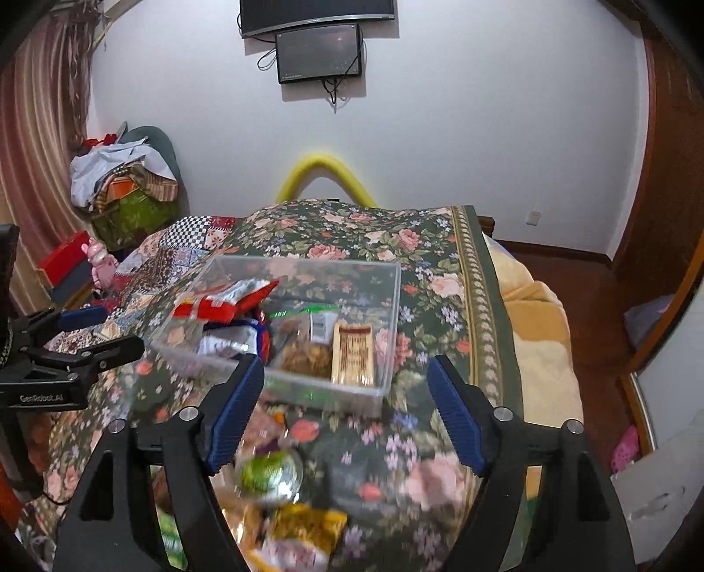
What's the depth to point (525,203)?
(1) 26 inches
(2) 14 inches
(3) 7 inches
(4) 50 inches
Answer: 4
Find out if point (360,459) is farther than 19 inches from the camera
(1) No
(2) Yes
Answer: 1
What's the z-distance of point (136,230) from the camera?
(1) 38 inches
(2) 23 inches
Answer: 1
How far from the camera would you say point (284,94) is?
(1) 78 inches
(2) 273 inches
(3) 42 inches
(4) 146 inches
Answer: 3
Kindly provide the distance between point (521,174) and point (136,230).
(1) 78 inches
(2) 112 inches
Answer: 1
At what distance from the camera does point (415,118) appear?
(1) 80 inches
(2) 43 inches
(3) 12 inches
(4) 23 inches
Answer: 2
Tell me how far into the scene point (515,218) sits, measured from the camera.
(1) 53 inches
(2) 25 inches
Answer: 1
